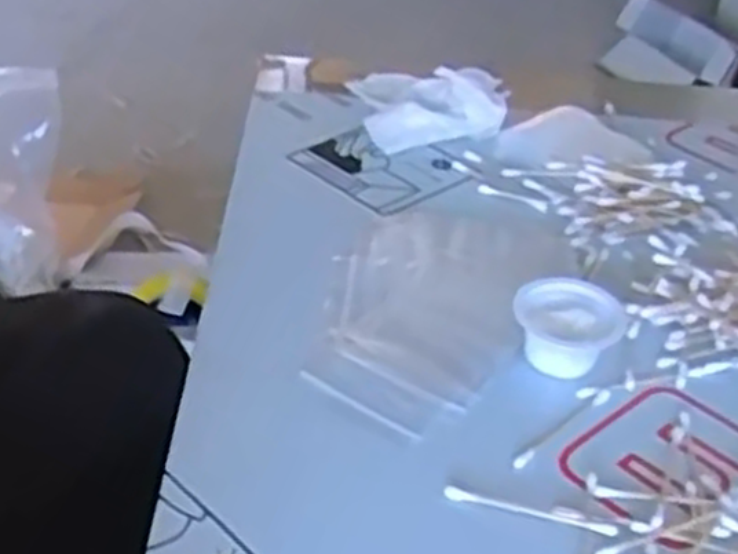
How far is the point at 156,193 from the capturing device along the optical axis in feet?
4.848

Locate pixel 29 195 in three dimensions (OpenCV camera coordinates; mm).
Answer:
(-351, -85, 1080)

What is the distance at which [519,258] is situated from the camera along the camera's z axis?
61.3 centimetres

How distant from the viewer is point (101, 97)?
66.32 inches

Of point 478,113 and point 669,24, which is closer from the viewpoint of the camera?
point 478,113

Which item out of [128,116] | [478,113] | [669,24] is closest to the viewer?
[478,113]

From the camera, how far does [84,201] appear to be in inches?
57.96

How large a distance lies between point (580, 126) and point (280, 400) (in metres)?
0.331

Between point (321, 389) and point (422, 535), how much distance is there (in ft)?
0.315

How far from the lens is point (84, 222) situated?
145.5 cm

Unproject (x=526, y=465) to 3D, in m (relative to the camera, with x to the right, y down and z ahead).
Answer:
(0.070, 0.084, 0.483)

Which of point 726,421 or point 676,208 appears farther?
point 676,208

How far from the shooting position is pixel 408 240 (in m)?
0.609

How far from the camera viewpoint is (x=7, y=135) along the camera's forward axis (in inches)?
39.95

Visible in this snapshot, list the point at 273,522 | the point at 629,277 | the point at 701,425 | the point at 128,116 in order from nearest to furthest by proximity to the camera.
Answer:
the point at 273,522
the point at 701,425
the point at 629,277
the point at 128,116

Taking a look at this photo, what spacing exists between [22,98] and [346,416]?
0.631 meters

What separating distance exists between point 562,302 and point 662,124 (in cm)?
27.6

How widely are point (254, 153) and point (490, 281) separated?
0.200 metres

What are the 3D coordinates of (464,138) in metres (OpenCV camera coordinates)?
(0.064, -0.092, 0.717)

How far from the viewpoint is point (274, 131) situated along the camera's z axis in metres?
0.730

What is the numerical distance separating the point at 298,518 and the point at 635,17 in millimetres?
1651

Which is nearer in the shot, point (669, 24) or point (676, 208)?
point (676, 208)

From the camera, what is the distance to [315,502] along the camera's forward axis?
45.6cm
